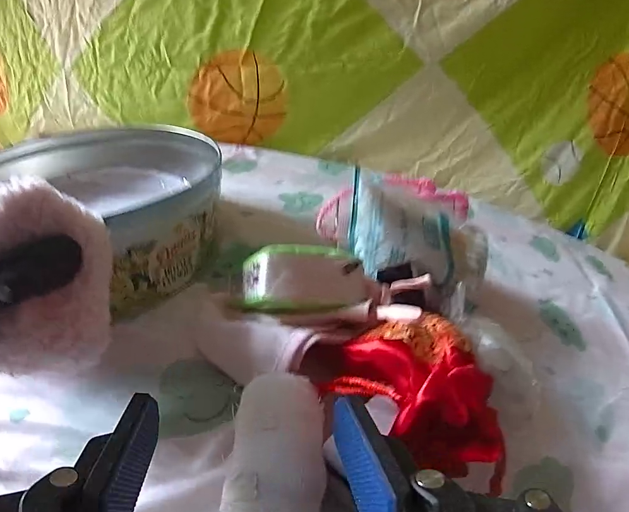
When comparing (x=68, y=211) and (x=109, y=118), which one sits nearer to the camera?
(x=68, y=211)

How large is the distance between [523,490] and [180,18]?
1.964ft

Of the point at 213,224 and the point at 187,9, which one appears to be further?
the point at 187,9

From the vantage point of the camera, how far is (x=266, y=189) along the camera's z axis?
0.418 meters

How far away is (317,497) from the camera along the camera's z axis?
0.362 feet

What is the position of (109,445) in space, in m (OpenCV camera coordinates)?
(-0.049, 0.046, 0.076)

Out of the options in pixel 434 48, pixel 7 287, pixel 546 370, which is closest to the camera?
pixel 7 287

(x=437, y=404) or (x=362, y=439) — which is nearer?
(x=362, y=439)

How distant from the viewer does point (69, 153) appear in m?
0.354

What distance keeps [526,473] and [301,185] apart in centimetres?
36.7

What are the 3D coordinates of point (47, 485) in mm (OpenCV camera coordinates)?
(-54, 47, 55)

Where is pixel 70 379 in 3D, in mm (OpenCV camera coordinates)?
(-118, 59, 155)

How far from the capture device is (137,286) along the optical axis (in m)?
0.204

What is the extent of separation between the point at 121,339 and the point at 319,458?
0.128m

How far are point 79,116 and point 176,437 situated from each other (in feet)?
2.059

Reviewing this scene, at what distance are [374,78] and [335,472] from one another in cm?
45.1

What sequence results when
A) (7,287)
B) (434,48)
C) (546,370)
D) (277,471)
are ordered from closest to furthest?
(7,287) < (277,471) < (546,370) < (434,48)

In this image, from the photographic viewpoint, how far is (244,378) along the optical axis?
166mm

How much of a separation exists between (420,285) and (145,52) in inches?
20.28

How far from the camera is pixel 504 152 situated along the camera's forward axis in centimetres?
47.0

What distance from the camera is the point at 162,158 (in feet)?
1.195

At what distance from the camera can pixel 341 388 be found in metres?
0.150

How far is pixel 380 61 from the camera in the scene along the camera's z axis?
17.29 inches
